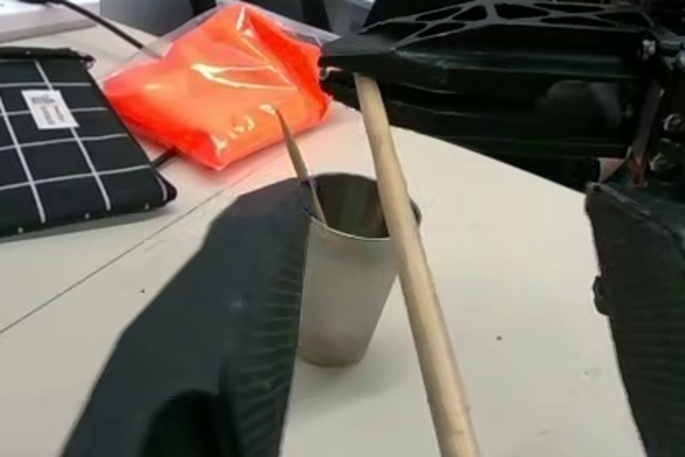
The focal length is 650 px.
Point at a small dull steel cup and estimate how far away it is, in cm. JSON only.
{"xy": [350, 255], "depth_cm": 29.5}
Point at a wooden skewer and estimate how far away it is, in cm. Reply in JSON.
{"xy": [288, 137], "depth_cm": 31.0}
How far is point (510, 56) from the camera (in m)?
0.140
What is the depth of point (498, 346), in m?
0.377
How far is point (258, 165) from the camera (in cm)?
51.1
